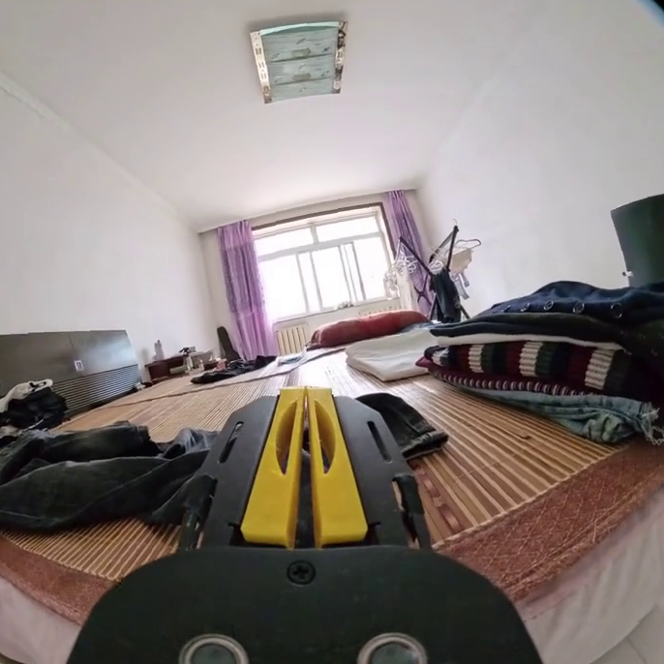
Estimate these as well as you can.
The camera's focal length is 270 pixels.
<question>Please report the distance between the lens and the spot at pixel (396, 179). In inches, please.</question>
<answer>Maybe 174.7in.</answer>
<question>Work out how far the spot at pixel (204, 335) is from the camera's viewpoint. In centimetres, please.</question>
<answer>Its depth is about 410.4cm.</answer>
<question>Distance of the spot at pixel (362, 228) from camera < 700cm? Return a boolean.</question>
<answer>true</answer>
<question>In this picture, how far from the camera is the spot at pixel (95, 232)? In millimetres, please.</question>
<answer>The depth is 1860mm.</answer>
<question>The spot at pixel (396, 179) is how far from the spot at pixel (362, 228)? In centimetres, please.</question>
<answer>roughly 114.4cm</answer>
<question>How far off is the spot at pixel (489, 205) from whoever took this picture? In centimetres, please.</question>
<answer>It's 303.0cm away.</answer>
